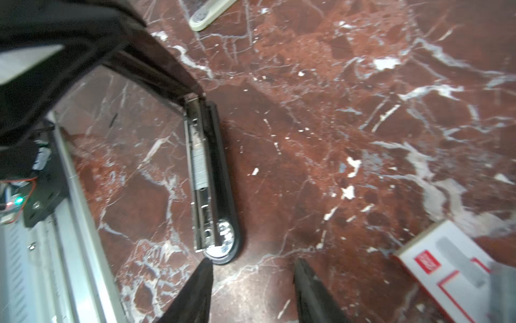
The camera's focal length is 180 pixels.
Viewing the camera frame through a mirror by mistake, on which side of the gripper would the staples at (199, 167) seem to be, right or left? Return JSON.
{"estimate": "right"}
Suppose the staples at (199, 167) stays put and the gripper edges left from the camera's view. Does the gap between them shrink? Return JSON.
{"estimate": "yes"}
